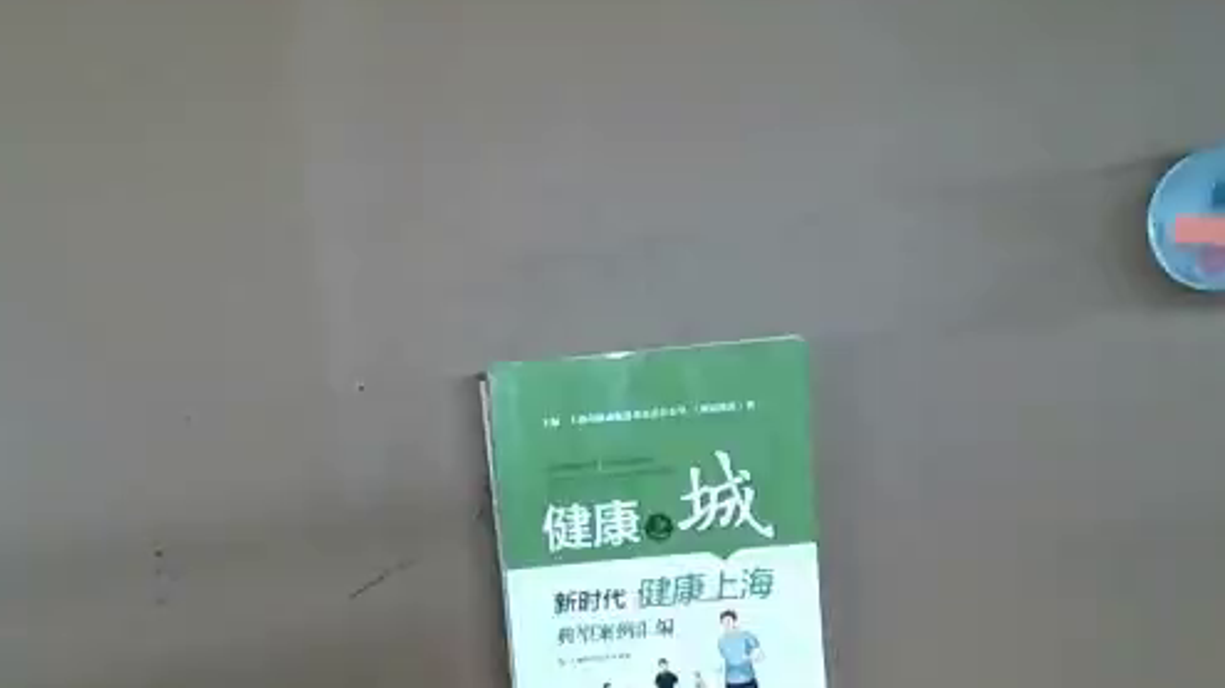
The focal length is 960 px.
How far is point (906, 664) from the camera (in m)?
0.573
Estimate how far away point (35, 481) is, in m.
0.565
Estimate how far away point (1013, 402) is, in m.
0.562
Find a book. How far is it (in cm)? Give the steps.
Location: (654, 473)
Edges: (503, 577), (817, 553)
Size in pixels = sqrt((817 - 503)^2 + (577 - 553)^2) = 315 px
True size ≈ 17.3 cm
Depth = focal length * true size / size in pixels = 960 * 17.3 / 315 = 52.7 cm
